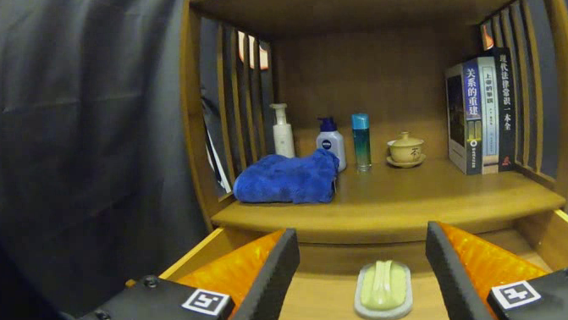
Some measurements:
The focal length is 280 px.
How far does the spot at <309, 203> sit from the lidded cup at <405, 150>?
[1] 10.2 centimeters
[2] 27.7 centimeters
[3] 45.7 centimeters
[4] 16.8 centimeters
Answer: [2]
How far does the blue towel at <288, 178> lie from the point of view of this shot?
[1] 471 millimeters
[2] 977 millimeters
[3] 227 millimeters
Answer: [1]
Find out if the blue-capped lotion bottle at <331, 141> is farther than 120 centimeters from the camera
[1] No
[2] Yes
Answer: [1]
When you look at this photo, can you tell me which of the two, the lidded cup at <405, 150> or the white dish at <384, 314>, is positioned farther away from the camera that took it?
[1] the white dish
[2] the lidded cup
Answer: [2]
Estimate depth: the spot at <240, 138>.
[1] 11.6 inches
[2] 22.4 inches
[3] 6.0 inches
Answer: [2]
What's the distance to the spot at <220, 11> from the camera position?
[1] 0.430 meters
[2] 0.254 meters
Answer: [1]
